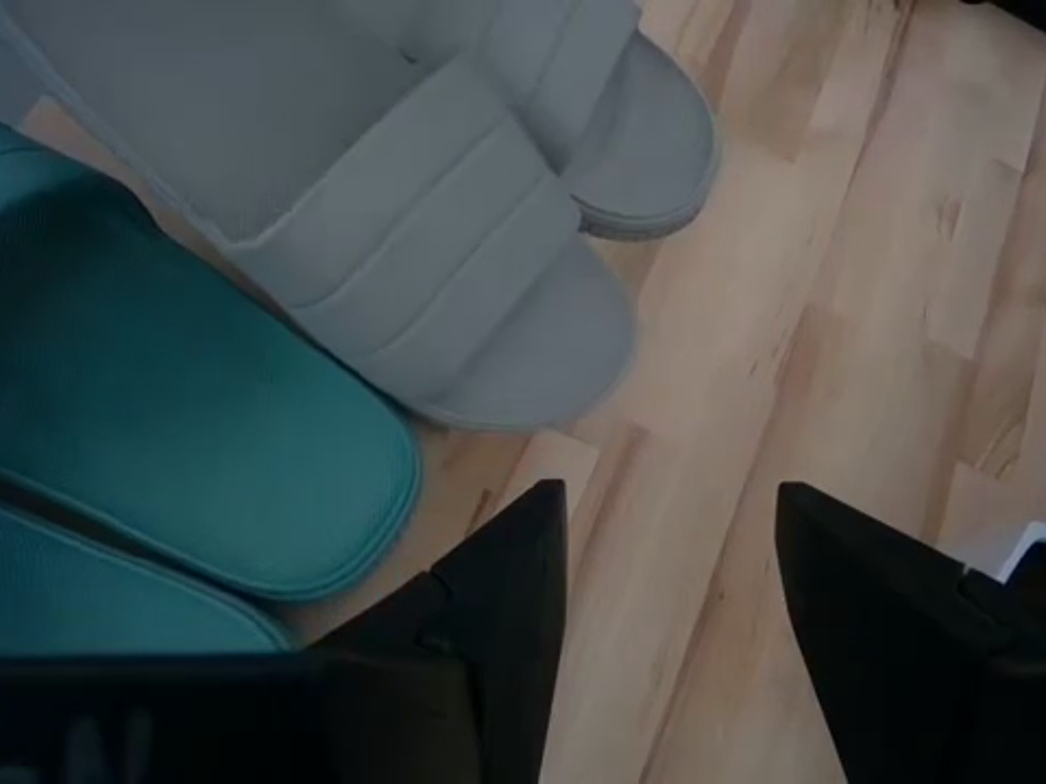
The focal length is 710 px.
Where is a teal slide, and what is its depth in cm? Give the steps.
Location: (125, 414)
Edges: (74, 511), (182, 250)
Span in the image = √((182 - 74)² + (511 - 250)²) = 282 px
Actual span ≈ 9.3 cm
Distance from the camera = focal length × actual span / span in the image = 710 × 9.3 / 282 = 23.4 cm
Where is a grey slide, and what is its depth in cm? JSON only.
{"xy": [408, 240], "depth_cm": 22.7}
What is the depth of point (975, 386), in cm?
51.8
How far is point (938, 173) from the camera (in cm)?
56.9
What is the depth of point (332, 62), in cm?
27.2
